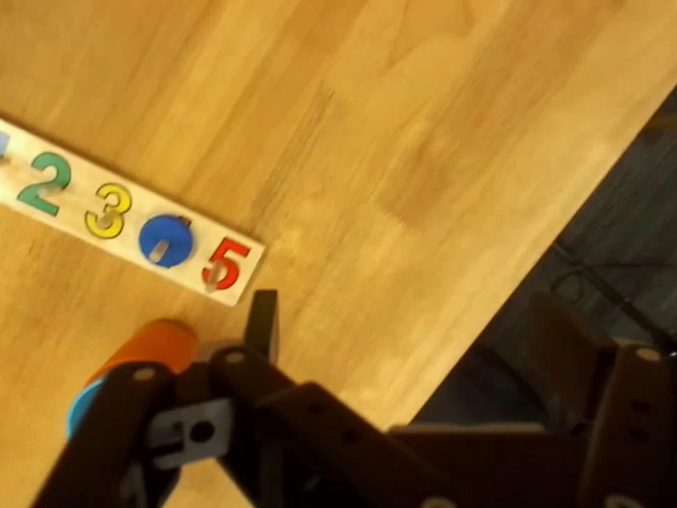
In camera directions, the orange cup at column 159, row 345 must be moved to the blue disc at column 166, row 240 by 0 cm to the right, 7 cm up and 1 cm forward.
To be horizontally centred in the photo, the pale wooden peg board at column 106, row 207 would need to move right.
